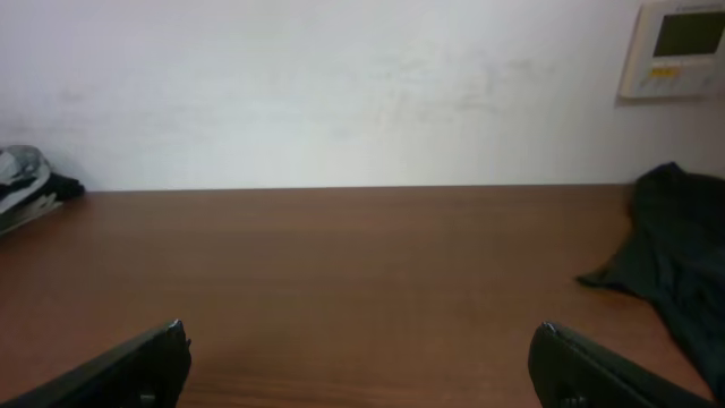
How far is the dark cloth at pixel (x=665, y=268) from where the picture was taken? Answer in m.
0.376 m

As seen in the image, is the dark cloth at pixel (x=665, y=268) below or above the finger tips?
Above

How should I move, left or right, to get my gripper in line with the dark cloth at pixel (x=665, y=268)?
Right

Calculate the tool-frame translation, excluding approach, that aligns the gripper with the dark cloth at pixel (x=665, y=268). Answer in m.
Right by 0.315 m; down by 0.146 m

